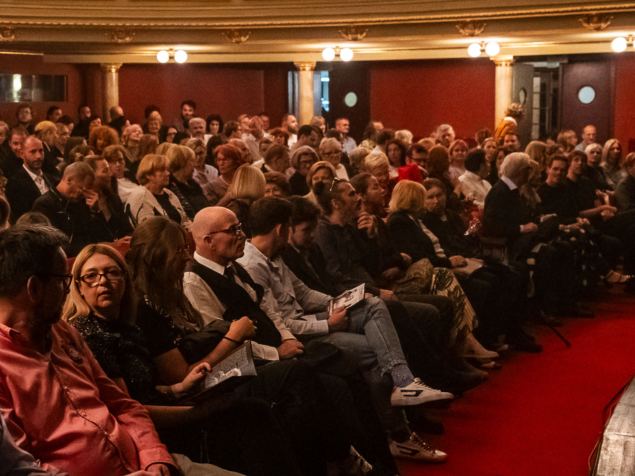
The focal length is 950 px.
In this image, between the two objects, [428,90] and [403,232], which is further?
[428,90]

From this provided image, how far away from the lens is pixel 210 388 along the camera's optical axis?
307 cm

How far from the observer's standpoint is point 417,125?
16.1 metres

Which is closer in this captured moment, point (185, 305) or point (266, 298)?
point (185, 305)

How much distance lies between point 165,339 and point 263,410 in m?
0.42

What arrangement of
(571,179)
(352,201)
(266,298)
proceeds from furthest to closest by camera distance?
(571,179) > (352,201) > (266,298)

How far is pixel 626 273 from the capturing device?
9479 millimetres

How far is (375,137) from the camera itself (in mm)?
10753

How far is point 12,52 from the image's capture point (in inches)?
558

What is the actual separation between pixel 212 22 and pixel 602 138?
620 cm

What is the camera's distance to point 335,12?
13.3 meters

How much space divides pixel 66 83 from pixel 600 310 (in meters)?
10.0

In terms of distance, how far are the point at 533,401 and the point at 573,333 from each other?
1922 millimetres

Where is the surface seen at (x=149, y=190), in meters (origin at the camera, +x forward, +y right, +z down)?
(6.40, -1.15, -0.33)

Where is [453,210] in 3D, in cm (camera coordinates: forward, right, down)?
(707, 97, -20)

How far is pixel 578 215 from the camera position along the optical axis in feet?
28.0

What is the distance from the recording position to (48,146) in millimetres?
7992

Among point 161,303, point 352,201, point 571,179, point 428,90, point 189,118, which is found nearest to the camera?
point 161,303

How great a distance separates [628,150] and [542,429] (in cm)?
1056

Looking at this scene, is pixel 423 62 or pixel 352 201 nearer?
pixel 352 201

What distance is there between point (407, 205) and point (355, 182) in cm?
44

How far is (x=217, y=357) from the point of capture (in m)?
3.27

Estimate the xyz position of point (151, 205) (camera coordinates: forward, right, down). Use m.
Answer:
(6.28, -1.11, -0.22)
